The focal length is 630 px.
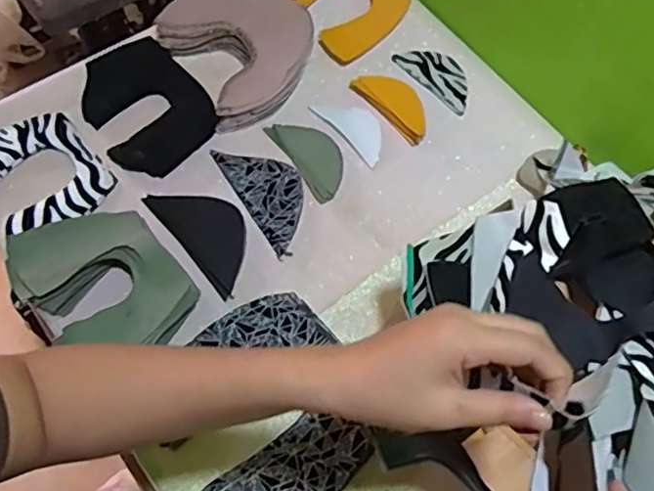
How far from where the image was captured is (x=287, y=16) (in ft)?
2.58

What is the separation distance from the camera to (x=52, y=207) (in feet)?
2.21

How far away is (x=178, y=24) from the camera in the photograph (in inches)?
29.62

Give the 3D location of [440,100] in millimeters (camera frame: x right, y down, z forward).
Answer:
(138, -177, 774)

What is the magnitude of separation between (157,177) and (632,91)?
509 millimetres

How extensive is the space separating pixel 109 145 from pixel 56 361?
0.40m

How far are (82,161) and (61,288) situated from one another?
6.30 inches

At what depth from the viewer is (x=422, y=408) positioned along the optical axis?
31.4 cm

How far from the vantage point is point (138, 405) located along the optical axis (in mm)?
354

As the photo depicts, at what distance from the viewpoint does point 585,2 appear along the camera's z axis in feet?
2.13

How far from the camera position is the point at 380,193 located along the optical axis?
713 millimetres

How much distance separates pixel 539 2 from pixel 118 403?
597 mm

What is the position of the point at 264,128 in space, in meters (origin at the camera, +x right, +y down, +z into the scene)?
(-0.074, -0.137, 0.741)

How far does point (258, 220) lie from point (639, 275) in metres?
0.38

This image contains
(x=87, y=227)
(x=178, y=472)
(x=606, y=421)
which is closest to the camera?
(x=606, y=421)

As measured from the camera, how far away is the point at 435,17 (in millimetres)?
817

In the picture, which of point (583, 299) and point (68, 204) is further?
point (68, 204)

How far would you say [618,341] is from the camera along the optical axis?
1.535ft

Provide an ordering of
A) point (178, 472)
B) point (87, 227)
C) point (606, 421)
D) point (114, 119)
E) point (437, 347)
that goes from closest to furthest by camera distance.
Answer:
point (437, 347) → point (606, 421) → point (178, 472) → point (87, 227) → point (114, 119)

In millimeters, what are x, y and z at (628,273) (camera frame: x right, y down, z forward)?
(231, 21, 488)

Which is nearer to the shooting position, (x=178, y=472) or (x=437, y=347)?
(x=437, y=347)

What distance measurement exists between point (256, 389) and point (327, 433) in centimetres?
25.8

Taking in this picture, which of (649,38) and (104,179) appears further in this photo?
(104,179)
